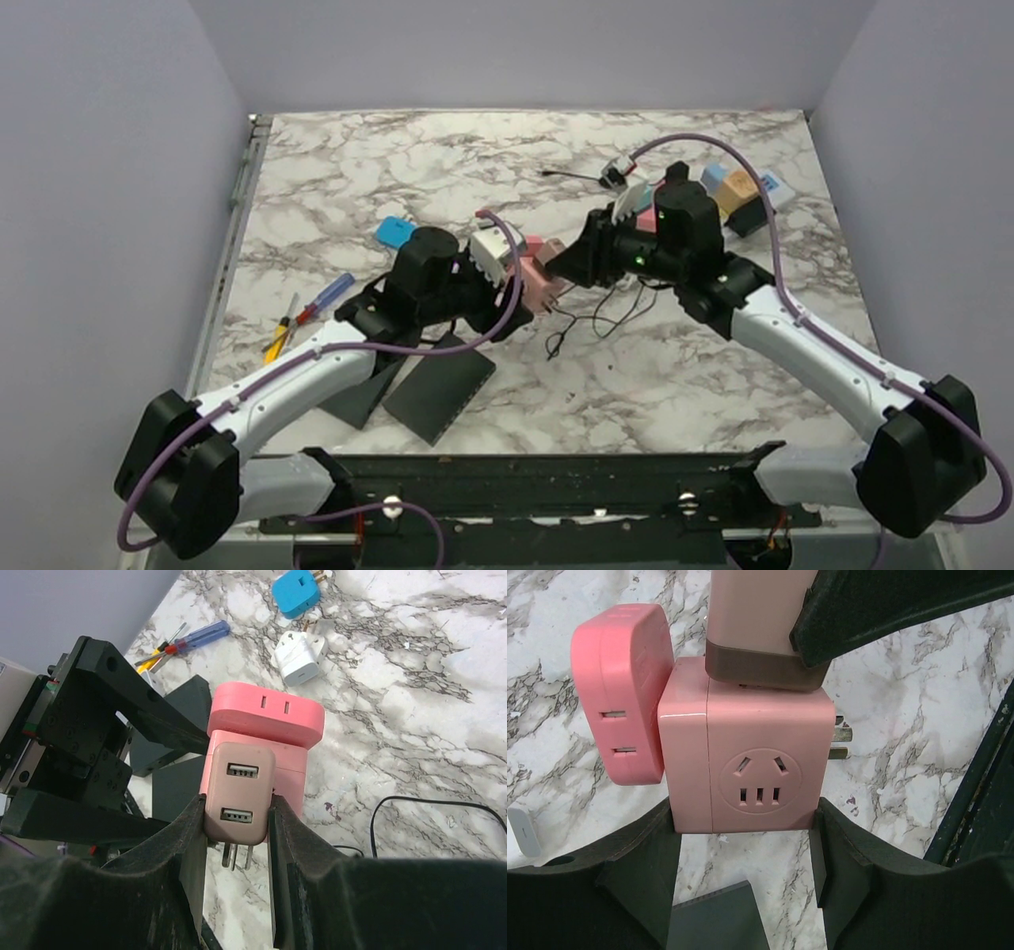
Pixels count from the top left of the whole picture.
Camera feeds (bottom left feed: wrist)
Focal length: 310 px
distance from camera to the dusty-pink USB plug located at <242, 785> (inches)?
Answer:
around 4.9 in
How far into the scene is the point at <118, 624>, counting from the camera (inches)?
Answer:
around 24.9 in
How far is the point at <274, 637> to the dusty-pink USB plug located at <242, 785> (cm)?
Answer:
around 36.6 cm
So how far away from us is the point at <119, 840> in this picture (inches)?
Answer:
around 6.9 in
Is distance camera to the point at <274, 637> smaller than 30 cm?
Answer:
no
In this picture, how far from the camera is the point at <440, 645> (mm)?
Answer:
around 321 mm
